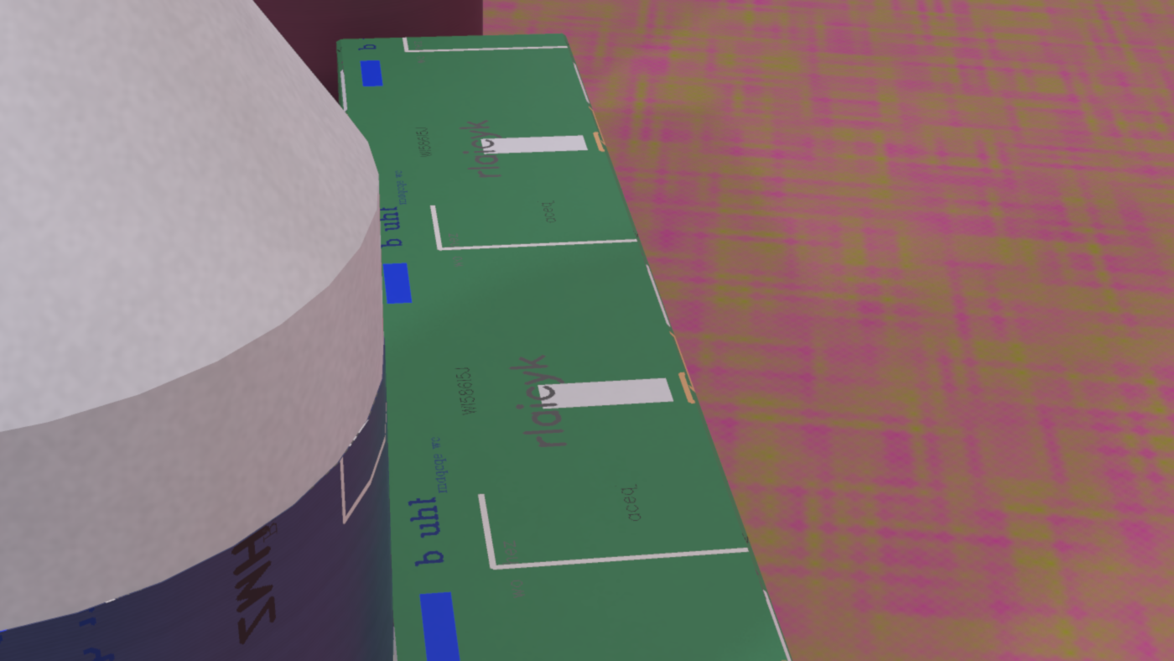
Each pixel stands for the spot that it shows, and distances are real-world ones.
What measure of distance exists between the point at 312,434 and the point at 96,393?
20mm

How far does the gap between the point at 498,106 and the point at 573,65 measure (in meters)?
0.02

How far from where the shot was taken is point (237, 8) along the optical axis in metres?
0.13

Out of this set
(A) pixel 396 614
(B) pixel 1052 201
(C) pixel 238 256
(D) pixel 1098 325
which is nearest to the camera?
(C) pixel 238 256

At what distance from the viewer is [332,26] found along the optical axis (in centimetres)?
33.4

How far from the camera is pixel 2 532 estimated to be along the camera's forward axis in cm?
10.9

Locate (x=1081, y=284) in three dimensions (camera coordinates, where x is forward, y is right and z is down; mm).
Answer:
(334, 92, -9)

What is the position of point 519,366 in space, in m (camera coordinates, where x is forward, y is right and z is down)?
(0.235, -0.009, 0.005)

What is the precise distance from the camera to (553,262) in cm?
25.9

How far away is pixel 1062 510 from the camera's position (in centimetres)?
27.4

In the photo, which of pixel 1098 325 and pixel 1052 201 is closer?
pixel 1098 325

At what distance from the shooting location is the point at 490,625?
192 millimetres

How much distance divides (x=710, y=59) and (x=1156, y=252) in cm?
11.9

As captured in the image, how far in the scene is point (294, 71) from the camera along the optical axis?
0.427 ft

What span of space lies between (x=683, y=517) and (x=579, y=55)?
226mm

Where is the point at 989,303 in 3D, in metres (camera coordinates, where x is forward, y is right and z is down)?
(0.327, 0.073, -0.005)

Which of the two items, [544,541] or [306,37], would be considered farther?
[306,37]

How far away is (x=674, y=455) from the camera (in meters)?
0.22

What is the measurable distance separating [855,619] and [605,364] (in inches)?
2.07

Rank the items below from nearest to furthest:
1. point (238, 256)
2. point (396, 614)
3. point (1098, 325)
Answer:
point (238, 256)
point (396, 614)
point (1098, 325)

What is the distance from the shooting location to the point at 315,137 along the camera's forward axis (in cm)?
12.7

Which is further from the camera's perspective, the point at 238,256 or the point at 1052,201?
the point at 1052,201
